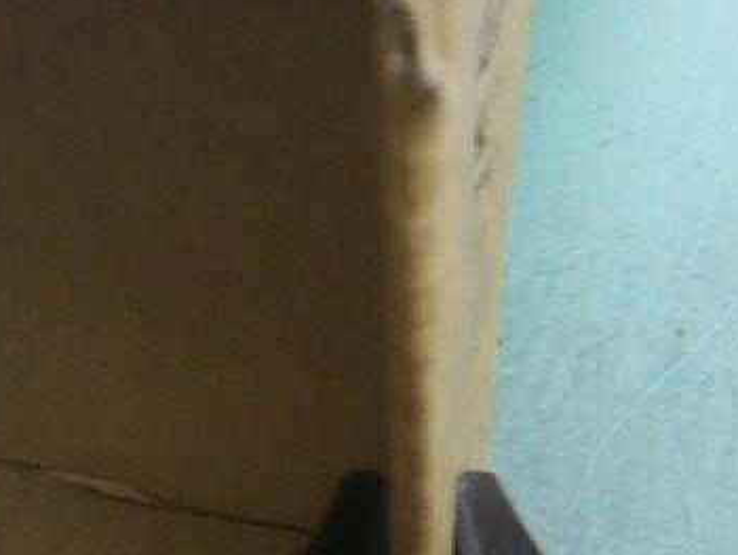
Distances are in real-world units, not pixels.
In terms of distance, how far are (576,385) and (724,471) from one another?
0.044 m

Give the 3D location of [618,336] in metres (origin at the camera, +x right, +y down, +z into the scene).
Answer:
(0.071, 0.017, 0.293)

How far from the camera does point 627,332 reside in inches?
11.57

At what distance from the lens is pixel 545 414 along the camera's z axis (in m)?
0.276

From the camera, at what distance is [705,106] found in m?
0.355

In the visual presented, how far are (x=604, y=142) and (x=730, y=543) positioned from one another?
14.2cm

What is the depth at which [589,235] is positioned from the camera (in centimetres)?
31.7

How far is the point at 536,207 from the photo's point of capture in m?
0.324

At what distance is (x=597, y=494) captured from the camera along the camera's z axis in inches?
10.29

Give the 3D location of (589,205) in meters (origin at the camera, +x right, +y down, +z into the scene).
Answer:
(0.069, -0.023, 0.325)

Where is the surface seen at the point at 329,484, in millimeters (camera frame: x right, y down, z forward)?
(-8, 41, 208)

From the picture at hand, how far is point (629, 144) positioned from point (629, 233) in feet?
0.131

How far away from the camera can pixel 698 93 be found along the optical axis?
0.360m

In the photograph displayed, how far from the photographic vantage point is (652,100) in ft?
1.170

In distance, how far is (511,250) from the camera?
0.312m
